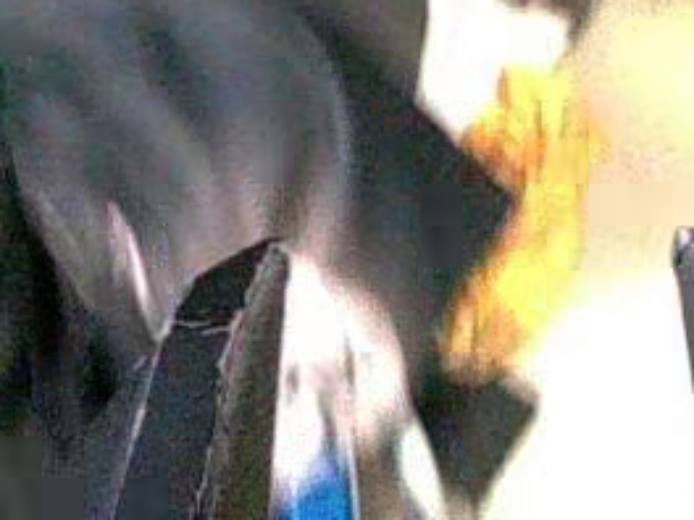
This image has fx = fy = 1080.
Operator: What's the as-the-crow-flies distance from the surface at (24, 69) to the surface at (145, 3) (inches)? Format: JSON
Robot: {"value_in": 1.4}
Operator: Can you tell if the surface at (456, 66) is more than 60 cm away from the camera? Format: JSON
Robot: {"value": true}
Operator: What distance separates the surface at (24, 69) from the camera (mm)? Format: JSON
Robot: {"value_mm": 265}
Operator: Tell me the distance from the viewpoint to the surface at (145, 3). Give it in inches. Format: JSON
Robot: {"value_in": 10.4}
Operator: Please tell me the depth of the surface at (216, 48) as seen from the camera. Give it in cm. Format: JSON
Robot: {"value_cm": 26.2}
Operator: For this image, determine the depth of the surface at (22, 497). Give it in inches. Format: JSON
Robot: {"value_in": 11.8}
